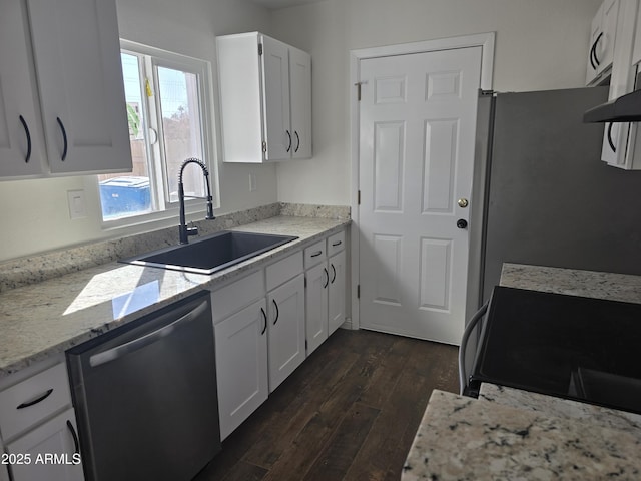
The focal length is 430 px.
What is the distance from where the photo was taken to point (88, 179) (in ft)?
6.52

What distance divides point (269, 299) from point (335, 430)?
757 millimetres

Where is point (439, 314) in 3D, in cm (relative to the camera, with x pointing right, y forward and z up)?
(87, 319, -54)

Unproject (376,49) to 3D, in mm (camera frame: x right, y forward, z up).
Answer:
(389, 3033, 1336)

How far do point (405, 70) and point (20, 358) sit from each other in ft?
8.97

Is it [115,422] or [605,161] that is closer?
[115,422]

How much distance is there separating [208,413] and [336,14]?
2741 millimetres

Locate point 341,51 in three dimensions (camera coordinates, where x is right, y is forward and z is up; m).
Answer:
(0.15, 3.15, 1.37)

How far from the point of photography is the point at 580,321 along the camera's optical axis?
1.26m

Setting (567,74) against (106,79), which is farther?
(567,74)

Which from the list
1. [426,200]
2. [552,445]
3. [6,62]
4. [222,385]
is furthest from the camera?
[426,200]

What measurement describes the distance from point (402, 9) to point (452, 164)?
110cm

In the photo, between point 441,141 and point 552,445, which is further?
point 441,141

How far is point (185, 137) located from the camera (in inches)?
104

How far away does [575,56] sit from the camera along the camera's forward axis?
2.55m

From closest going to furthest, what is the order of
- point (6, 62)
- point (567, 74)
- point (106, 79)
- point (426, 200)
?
point (6, 62), point (106, 79), point (567, 74), point (426, 200)

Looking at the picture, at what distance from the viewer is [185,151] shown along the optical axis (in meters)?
2.64

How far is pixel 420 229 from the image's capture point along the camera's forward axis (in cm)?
313

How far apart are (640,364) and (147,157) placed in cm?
229

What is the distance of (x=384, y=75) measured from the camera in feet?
10.00

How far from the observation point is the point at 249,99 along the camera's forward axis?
8.98 ft

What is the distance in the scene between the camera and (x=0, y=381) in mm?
1107

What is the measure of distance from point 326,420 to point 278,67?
217 centimetres
